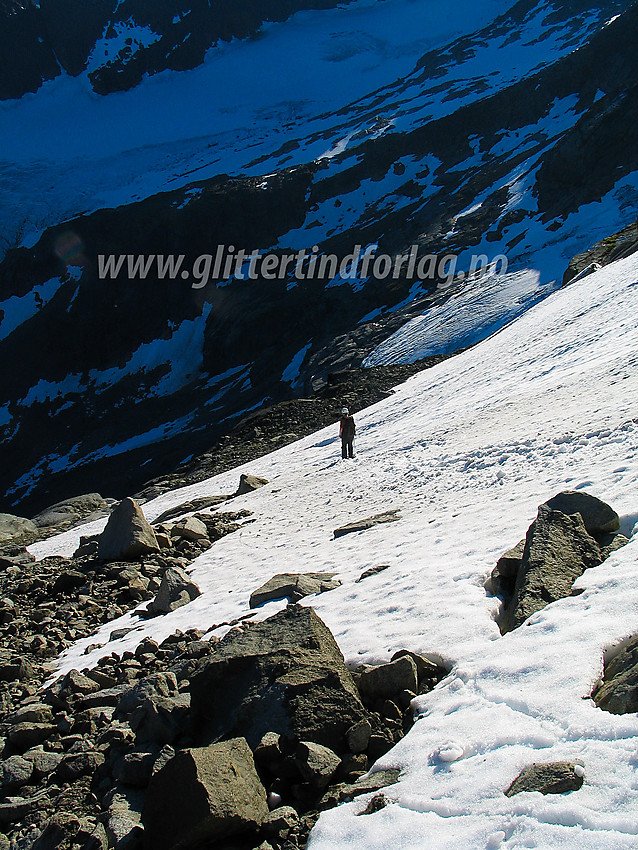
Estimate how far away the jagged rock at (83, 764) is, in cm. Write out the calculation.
Edge pixels: (56, 768), (104, 762)
True size ≈ 35.9 cm
Apparent size = √((104 − 56)² + (768 − 762)²) = 48 px
Focal length ≈ 630 px
Depth = focal length × true size ÷ apparent size = 630 × 35.9 ÷ 48 = 471.2 cm
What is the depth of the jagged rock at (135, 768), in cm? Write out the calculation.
Edge pixels: (113, 772), (152, 771)
True size ≈ 27.2 cm
Apparent size = √((152 − 113)² + (772 − 771)²) = 39 px
Depth = focal length × true size ÷ apparent size = 630 × 27.2 ÷ 39 = 439.4 cm
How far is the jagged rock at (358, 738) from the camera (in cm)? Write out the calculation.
Edge pixels: (362, 719), (362, 752)
True size ≈ 22.1 cm
Apparent size = 752 − 719 = 33 px
Depth = focal length × true size ÷ apparent size = 630 × 22.1 ÷ 33 = 421.9 cm
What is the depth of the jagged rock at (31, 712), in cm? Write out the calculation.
Edge pixels: (11, 718), (52, 716)
True size ≈ 39.2 cm
Apparent size = √((52 − 11)² + (718 − 716)²) = 41 px
Depth = focal length × true size ÷ apparent size = 630 × 39.2 ÷ 41 = 602.3 cm
